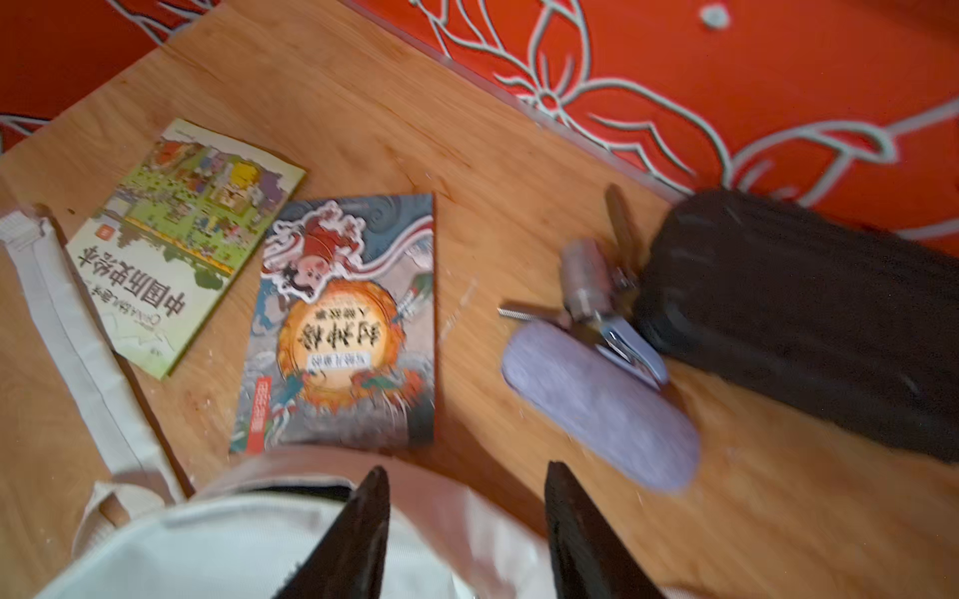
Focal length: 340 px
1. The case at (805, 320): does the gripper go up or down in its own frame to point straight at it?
The gripper should go down.
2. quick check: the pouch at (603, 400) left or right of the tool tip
It's right for the pouch at (603, 400).
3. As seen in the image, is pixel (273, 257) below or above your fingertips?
Pixel (273, 257) appears above the fingertips in the image.
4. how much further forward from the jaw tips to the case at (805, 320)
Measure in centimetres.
14.1 centimetres in the pointing direction.
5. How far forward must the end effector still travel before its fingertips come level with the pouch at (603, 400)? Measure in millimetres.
Looks like 130 millimetres.
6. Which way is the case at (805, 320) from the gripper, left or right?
Right, that's it.
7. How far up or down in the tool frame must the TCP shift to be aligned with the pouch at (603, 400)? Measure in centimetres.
The gripper should go 9.9 centimetres down.
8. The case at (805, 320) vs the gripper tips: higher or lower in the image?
In the image, the case at (805, 320) appears higher than the gripper tips.
